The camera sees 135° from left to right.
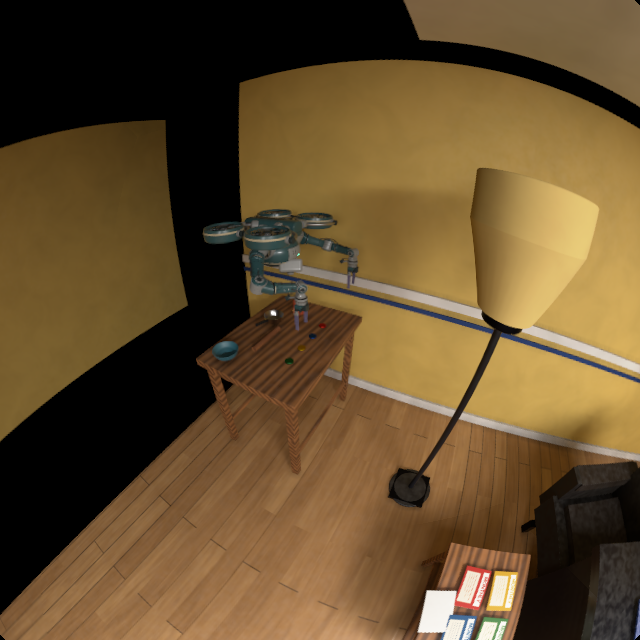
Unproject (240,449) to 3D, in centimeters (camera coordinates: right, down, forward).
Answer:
(-62.1, 101.2, 188.9)

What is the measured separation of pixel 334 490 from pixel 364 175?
7.123 feet

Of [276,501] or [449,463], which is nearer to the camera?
[276,501]

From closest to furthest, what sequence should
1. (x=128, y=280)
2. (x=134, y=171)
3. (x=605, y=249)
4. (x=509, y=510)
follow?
(x=605, y=249) < (x=509, y=510) < (x=134, y=171) < (x=128, y=280)

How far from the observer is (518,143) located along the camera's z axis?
105.1 cm

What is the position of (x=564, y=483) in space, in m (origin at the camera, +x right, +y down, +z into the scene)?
(1.516, 1.013, 0.959)

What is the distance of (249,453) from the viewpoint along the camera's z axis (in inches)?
73.46

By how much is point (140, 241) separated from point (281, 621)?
12.651ft

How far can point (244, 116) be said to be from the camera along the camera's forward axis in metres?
1.737

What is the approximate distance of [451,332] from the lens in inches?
73.17

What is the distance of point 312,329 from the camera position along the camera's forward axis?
1.802 meters

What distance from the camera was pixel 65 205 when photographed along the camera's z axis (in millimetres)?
1709

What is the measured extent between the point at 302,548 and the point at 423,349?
5.573ft

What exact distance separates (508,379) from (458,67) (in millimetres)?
2262

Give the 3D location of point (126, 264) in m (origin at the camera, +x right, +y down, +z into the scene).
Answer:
(-2.350, -0.674, 2.659)

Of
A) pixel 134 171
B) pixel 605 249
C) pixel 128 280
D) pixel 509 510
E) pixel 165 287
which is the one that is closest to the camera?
pixel 605 249

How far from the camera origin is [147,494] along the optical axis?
4.652 ft

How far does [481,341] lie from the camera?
1767mm

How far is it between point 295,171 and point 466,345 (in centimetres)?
184.1

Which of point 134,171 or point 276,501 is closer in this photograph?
point 276,501

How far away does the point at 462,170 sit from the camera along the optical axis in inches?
51.78

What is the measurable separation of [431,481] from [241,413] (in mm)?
1659

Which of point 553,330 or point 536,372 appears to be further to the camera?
point 536,372
